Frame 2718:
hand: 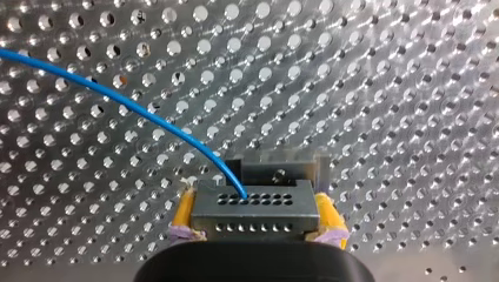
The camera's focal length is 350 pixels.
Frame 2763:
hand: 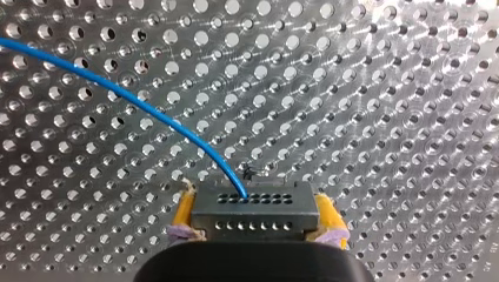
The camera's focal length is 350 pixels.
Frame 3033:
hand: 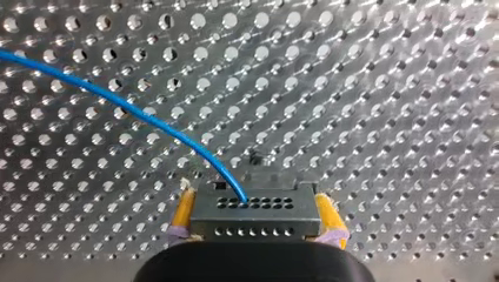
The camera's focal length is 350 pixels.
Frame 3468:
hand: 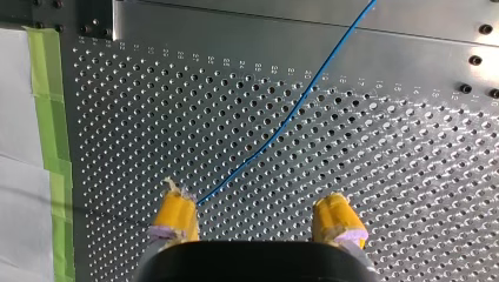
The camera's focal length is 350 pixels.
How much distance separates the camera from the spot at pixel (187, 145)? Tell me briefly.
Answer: Depth: 0.484 m.
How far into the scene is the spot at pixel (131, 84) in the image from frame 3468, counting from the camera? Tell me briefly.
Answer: Maybe 0.472 m.
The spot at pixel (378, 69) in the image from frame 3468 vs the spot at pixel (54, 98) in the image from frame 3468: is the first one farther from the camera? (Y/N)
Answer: N
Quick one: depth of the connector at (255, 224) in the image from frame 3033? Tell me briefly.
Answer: It's 0.125 m away.
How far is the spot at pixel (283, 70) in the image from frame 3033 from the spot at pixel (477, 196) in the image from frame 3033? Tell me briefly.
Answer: It's about 0.184 m.
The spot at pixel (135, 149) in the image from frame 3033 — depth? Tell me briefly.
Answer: Close to 0.265 m.
